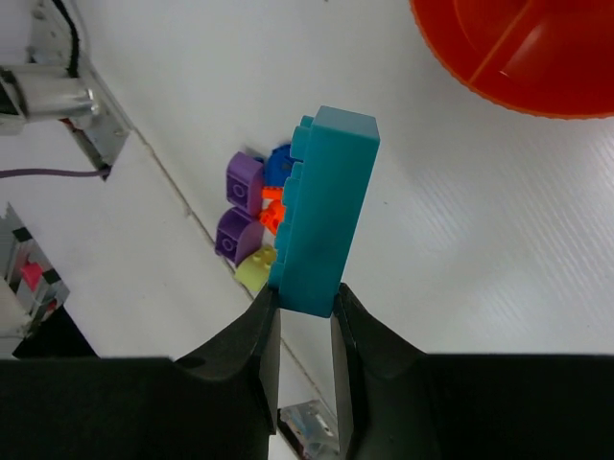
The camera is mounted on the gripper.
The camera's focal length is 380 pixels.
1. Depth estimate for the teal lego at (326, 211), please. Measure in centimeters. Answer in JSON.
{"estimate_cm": 11.6}
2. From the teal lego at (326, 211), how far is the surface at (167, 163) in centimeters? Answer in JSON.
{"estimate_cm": 39.7}
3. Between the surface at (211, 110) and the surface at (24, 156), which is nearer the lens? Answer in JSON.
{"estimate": "surface at (211, 110)"}
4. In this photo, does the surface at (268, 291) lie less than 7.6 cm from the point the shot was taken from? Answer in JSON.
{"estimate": false}
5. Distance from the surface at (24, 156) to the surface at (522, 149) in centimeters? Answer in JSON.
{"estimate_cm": 78.1}
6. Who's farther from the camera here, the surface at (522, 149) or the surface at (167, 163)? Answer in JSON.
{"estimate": "surface at (167, 163)"}
